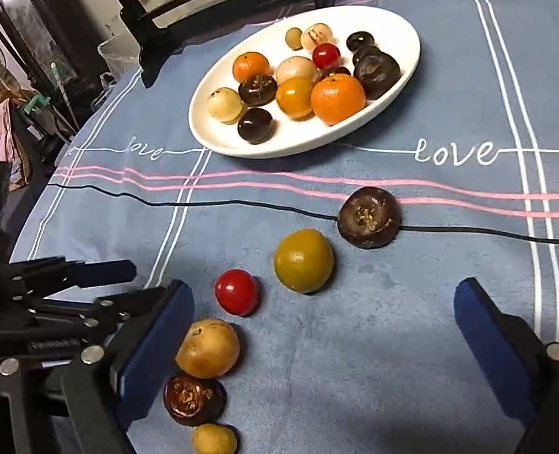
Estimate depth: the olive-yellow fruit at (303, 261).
About 0.208 m from the camera.

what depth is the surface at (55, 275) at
About 0.215 m.

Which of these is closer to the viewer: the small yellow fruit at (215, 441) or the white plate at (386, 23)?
The nearer one is the small yellow fruit.

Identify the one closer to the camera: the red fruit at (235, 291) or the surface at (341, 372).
Should be the surface at (341, 372).

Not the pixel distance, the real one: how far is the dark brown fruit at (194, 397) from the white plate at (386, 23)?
My estimate is 0.395 m.

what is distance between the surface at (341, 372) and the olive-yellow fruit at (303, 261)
Straight line: 0.073 m.

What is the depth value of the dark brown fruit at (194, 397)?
About 0.204 m.

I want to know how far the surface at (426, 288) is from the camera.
I'd say 0.192 m.

